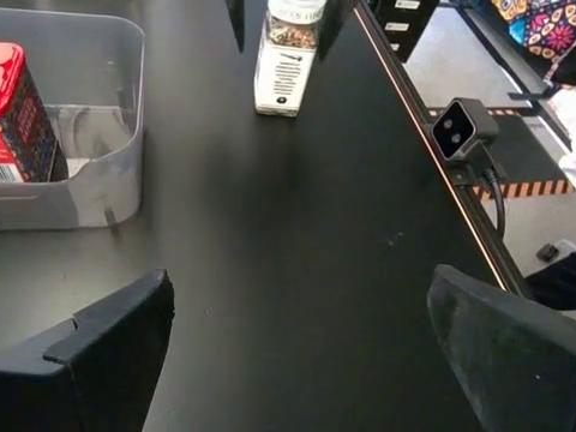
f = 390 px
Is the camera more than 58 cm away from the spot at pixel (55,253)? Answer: no
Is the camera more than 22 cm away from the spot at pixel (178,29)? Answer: yes
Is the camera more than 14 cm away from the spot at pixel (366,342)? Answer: yes
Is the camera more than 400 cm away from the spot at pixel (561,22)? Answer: no
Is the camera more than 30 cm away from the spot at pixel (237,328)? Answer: no
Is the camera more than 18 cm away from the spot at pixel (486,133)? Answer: yes
